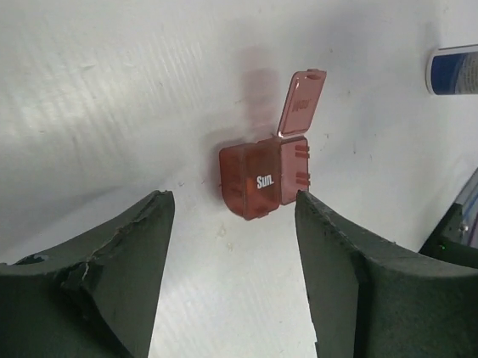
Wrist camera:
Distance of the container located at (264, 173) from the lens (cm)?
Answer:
18.2 centimeters.
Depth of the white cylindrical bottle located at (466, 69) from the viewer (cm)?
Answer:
32.8 centimeters.
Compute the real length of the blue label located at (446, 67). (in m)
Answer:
0.042 meters.
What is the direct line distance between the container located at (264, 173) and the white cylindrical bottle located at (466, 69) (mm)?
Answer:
279 millimeters.
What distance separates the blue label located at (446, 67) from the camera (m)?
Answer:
0.342 meters.
